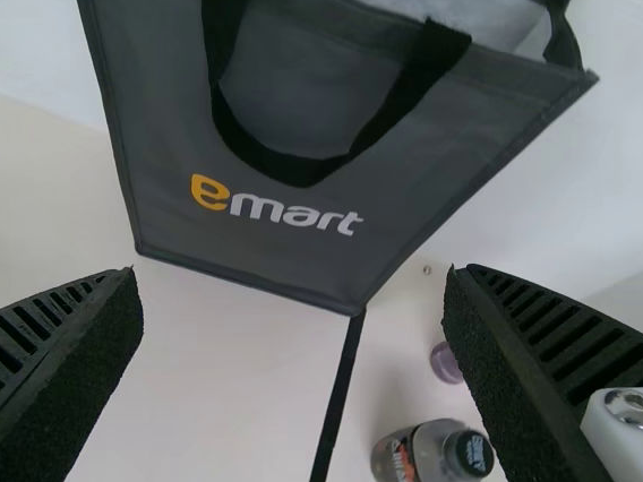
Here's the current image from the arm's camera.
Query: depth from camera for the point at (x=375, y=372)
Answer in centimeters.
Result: 55.4 cm
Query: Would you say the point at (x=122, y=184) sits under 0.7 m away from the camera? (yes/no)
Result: yes
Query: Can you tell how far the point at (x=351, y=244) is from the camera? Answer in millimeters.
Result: 436 mm
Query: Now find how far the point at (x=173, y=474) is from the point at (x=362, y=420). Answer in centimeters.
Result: 21.5 cm
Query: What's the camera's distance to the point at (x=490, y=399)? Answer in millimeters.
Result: 85 mm
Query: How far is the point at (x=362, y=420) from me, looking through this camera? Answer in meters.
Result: 0.522 m
